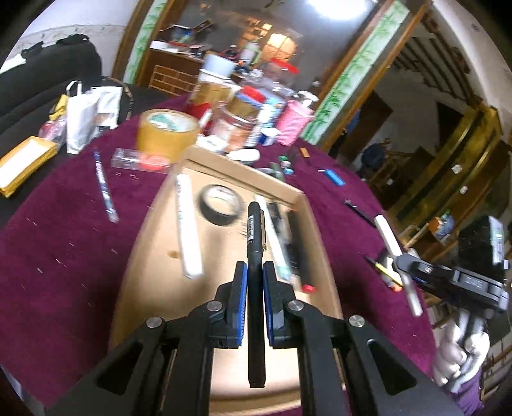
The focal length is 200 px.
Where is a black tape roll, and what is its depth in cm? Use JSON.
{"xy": [212, 191], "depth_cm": 26.0}
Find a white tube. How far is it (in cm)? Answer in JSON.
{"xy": [187, 228], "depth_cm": 20.0}
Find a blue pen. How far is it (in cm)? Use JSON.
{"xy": [111, 211], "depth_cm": 17.1}
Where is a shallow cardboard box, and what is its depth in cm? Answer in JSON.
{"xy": [155, 288], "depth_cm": 15.2}
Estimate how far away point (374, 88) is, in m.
3.298
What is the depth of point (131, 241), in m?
0.169
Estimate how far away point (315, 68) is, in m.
1.043
